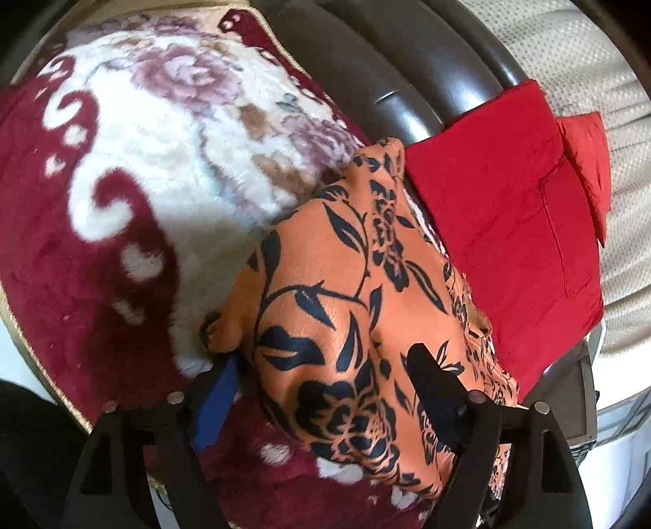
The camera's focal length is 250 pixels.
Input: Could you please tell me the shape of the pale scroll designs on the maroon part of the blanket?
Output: They are curled, like swirls.
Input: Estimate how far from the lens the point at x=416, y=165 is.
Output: 39.6 centimeters
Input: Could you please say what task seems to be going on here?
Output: Handling or tidying fabric items
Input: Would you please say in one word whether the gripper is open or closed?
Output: Open
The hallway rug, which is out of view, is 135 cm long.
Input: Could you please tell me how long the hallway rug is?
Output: The hallway rug is 135 cm long.
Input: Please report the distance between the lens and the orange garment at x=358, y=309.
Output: 10.5 centimeters
